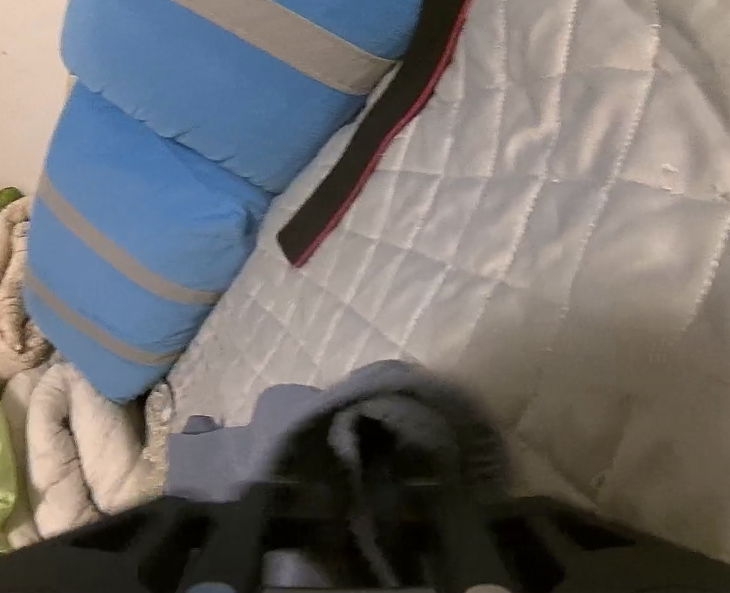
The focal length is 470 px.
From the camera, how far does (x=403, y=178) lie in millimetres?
280

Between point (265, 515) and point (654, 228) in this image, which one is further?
point (654, 228)

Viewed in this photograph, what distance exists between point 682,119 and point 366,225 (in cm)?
21.8

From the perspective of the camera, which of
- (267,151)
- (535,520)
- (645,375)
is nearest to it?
(535,520)

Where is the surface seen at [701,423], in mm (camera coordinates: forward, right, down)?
(85, 77, 26)

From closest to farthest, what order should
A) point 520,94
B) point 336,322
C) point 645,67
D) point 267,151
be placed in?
point 645,67
point 520,94
point 336,322
point 267,151

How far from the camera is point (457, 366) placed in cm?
18.3

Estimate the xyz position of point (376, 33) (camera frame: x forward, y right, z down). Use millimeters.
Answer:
(305, 10, -191)

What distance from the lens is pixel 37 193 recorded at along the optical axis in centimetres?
53.8

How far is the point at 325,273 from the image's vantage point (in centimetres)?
34.3

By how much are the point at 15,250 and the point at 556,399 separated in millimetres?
1117

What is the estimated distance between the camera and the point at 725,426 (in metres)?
0.079

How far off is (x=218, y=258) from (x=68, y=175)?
231 millimetres

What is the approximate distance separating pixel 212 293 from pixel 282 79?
326 millimetres

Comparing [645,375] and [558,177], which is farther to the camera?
[558,177]

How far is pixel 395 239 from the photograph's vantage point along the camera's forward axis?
10.69 inches

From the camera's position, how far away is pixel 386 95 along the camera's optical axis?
0.999 ft

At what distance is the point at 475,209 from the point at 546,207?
0.048 meters

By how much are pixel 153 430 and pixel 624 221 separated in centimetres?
80.5

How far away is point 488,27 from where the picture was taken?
0.684 ft

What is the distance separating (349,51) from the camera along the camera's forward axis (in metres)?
0.320

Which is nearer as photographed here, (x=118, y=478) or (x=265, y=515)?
(x=265, y=515)

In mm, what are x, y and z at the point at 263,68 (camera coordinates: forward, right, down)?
(343, -79, -185)
